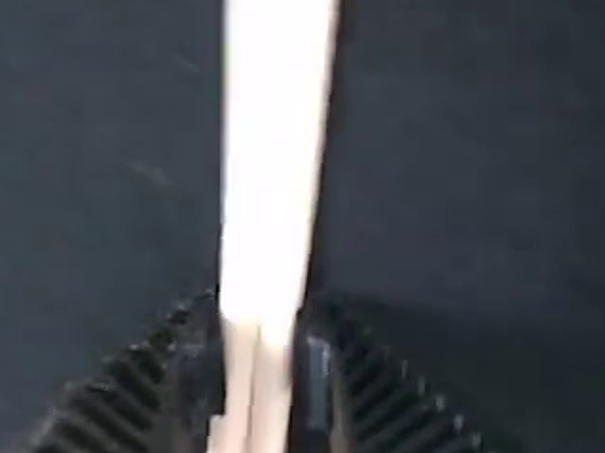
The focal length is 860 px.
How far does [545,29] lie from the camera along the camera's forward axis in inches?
4.21

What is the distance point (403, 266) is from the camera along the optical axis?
11.9 centimetres

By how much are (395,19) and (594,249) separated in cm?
4.2

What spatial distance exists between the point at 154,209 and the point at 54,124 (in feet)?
0.056

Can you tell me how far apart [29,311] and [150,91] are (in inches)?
1.43

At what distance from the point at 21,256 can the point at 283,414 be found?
4.4cm

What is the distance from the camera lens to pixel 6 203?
0.376 ft

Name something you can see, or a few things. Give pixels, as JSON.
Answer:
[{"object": "held chopsticks", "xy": [281, 54]}]

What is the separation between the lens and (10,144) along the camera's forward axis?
0.112m

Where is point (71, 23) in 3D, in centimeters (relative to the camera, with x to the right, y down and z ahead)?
(-2.9, -2.5, 10.7)

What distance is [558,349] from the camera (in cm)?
12.5

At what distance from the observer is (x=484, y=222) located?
117mm

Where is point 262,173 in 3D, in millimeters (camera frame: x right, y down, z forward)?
(-5, -7, 115)

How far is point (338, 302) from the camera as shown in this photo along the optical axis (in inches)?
4.79

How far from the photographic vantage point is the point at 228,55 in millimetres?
109
